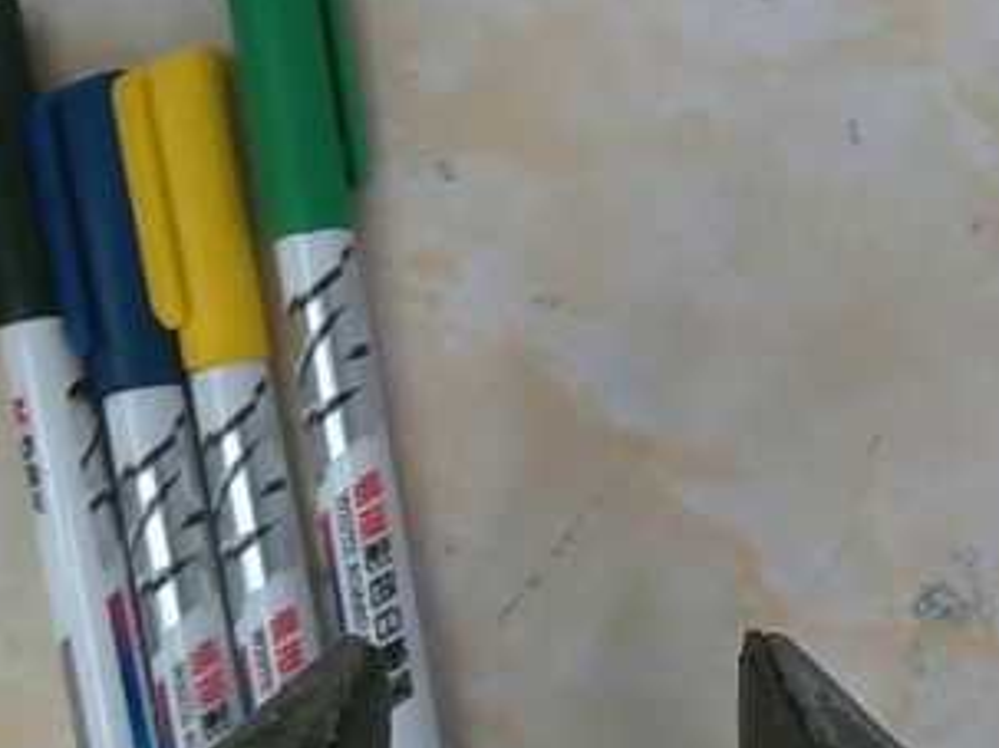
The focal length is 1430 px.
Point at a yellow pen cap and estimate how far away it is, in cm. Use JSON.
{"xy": [169, 97], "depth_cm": 17.9}
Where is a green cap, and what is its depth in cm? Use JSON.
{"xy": [308, 130], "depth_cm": 18.1}
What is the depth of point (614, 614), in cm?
19.3
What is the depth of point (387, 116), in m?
0.191
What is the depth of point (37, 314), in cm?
18.0
